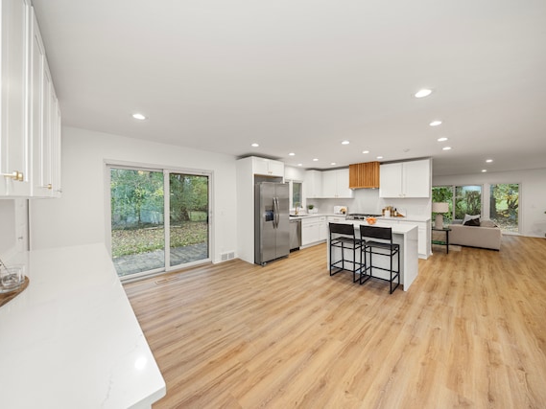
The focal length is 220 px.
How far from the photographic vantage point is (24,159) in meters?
0.85

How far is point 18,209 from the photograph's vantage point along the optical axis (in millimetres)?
2208

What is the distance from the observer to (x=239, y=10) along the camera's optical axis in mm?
1161

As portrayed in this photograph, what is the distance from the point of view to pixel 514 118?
269 centimetres

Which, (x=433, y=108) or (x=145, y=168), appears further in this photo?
(x=145, y=168)

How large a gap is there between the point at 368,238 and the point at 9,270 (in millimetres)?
3925

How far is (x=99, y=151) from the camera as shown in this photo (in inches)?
128

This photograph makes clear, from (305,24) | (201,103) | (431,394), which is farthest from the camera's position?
(201,103)

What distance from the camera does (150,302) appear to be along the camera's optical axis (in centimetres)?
293

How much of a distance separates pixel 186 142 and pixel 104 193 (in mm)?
1458

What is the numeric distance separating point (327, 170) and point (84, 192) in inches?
237

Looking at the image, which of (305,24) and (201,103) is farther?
(201,103)

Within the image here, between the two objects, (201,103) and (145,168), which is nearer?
(201,103)

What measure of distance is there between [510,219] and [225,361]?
34.8 feet

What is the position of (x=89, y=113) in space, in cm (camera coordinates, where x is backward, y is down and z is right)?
(-253, -104, -209)

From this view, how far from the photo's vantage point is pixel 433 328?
7.79 feet

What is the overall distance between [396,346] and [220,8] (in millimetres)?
2928

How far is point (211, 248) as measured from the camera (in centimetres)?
460

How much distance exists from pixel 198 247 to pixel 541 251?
8.28 metres

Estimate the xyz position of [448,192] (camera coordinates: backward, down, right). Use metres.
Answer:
(-8.64, -0.48, 6.85)

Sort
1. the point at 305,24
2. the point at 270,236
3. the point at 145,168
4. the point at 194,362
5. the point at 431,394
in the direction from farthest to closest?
the point at 270,236
the point at 145,168
the point at 194,362
the point at 431,394
the point at 305,24

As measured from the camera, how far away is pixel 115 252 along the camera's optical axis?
139 inches

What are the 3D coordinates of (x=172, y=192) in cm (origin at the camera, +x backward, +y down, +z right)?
(-406, -22, -185)
